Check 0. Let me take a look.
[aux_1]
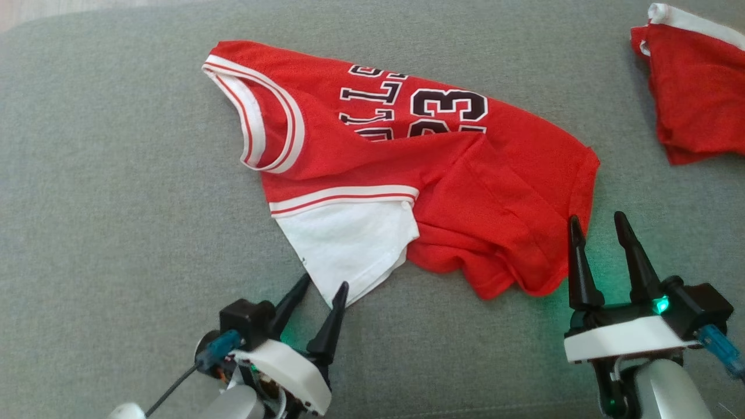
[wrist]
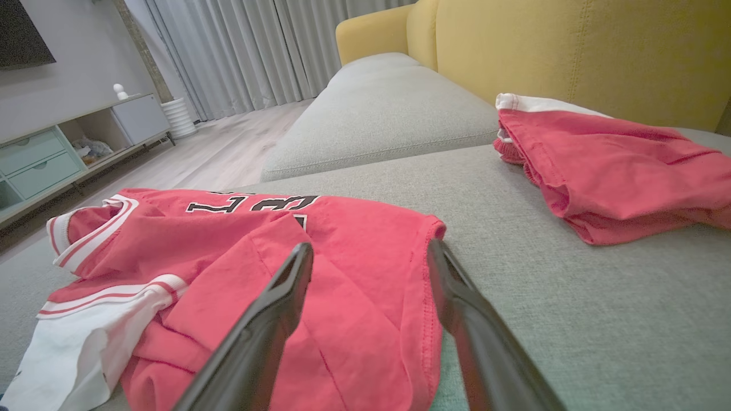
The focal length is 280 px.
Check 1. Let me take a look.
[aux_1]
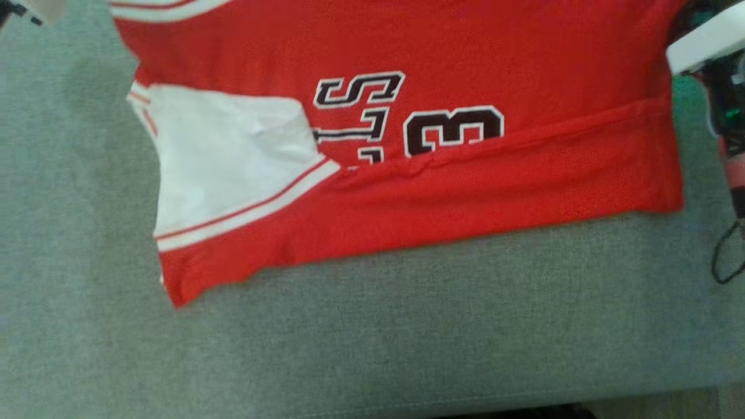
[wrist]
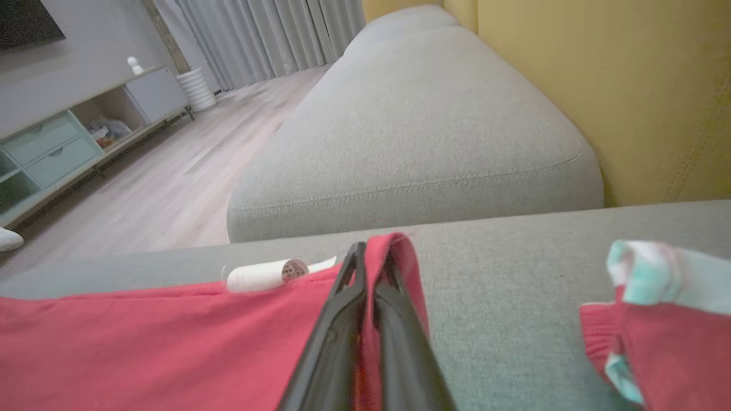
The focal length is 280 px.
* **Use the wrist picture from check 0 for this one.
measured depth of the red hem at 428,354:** 13.7 centimeters
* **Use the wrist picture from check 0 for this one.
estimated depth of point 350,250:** 20.7 centimeters
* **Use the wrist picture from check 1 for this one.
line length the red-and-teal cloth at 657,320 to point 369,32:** 173.8 centimeters
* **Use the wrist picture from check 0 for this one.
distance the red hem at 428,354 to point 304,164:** 49.5 centimeters
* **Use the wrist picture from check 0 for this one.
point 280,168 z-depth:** 57.9 centimeters
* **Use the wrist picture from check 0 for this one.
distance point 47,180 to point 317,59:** 265.8 centimeters
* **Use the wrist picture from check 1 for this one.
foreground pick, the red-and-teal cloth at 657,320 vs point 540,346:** the red-and-teal cloth at 657,320
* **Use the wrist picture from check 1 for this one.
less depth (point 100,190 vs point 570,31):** point 570,31
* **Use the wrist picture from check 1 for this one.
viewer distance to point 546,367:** 13.2 centimeters
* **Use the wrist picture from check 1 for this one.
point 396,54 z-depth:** 80.9 centimeters
